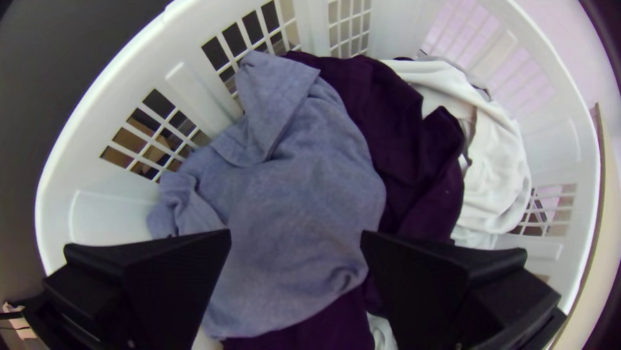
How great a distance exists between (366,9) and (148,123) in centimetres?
28.0

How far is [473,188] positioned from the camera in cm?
17.8

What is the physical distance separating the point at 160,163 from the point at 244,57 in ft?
0.445

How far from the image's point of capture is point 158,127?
0.174 m

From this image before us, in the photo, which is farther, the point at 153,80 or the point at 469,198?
the point at 469,198

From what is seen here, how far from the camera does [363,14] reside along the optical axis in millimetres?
220

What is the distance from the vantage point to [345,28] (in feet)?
0.744

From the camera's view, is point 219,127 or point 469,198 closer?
point 469,198

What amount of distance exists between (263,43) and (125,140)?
0.157 metres

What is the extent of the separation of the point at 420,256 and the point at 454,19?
0.334 meters

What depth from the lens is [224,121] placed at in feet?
0.761

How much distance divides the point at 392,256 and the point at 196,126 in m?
0.209

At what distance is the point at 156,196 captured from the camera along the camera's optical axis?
0.698 feet

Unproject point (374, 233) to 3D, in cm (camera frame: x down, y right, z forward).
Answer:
(2.5, 3.7, 9.6)

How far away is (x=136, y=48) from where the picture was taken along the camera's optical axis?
4.19 inches

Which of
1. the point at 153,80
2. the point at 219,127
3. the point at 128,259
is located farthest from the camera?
the point at 219,127

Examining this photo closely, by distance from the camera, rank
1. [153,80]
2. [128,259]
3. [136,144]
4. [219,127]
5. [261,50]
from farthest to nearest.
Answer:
1. [219,127]
2. [261,50]
3. [136,144]
4. [153,80]
5. [128,259]

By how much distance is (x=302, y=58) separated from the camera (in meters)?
0.198

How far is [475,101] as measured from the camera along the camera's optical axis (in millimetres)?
158

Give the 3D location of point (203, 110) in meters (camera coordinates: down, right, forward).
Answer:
(-0.067, -0.089, 0.197)

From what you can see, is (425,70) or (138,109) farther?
(425,70)

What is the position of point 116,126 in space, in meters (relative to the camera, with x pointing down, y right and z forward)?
(-0.041, -0.141, 0.131)

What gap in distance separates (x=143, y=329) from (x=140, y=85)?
16.0cm
